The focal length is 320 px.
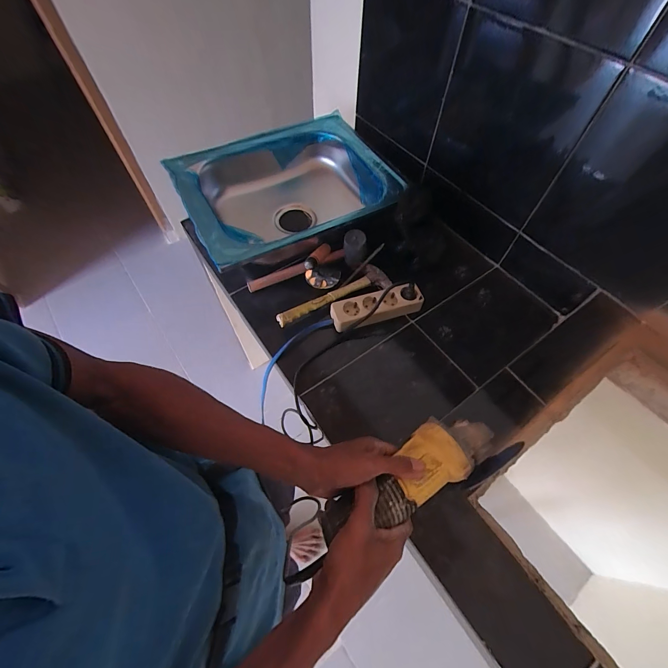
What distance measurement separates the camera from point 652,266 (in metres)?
0.568

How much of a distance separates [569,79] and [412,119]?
0.434m

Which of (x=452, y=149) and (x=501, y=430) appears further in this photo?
(x=452, y=149)

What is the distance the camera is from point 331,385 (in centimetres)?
65.3

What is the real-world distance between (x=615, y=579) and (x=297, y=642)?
4.669 feet

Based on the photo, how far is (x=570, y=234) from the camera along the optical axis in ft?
2.159

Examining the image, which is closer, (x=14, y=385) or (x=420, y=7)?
(x=14, y=385)

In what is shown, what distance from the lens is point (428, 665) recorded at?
99.8cm

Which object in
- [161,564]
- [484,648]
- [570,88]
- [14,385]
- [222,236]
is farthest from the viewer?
[570,88]

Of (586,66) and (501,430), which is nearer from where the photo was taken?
(501,430)

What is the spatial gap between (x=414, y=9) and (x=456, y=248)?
0.538m

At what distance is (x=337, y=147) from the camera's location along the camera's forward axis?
97.2 centimetres

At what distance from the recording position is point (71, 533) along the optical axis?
19.7cm

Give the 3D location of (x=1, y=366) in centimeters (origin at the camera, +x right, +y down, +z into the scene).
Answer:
(-21.8, 2.2, 21.2)

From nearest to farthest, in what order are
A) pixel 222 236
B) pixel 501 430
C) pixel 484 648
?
pixel 484 648 → pixel 501 430 → pixel 222 236

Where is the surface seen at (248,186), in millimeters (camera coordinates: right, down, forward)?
(-246, -423, 926)

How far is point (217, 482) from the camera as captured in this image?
1.388ft

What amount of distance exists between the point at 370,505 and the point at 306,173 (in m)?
0.933

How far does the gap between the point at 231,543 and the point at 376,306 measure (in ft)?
1.600

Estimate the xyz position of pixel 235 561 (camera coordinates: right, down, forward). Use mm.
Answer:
(-112, 259, 367)

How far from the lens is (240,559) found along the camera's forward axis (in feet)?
1.244

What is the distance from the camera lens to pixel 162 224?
6.897 feet

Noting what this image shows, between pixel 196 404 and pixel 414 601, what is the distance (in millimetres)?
1211
